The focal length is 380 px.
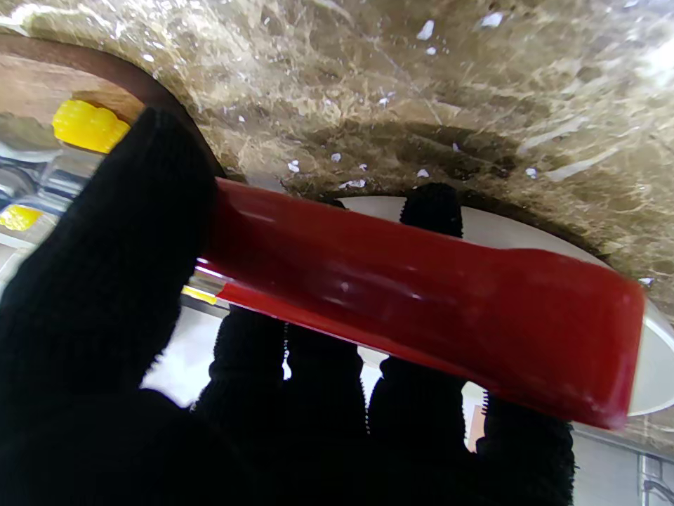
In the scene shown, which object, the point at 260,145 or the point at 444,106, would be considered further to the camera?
the point at 260,145

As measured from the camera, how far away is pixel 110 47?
0.539ft

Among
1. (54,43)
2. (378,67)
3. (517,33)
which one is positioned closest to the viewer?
(517,33)

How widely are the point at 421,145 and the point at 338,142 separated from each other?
0.036m

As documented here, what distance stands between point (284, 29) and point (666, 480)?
0.607 m

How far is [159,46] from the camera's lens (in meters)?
0.155

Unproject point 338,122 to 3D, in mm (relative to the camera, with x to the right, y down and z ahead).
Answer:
(0, -54, 162)

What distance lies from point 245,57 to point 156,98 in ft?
0.180

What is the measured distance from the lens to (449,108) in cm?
14.1

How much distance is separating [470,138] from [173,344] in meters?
0.603

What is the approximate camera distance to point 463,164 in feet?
0.531

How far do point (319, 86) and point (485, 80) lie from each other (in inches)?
2.33

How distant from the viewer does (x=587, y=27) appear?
107 millimetres

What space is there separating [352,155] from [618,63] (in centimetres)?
9.6

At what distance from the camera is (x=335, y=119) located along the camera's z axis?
161mm

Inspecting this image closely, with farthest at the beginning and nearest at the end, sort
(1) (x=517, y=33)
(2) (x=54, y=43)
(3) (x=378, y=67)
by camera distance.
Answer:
(2) (x=54, y=43)
(3) (x=378, y=67)
(1) (x=517, y=33)

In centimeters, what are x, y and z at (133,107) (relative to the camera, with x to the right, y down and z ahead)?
(-9.6, -6.9, 17.3)

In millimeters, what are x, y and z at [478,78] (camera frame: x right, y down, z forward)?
(45, -56, 128)

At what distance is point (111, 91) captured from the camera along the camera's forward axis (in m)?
0.169

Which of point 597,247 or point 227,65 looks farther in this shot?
point 597,247

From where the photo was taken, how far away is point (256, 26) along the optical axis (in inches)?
5.30

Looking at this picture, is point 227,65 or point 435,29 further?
point 227,65

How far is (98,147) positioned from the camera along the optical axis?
0.176 m
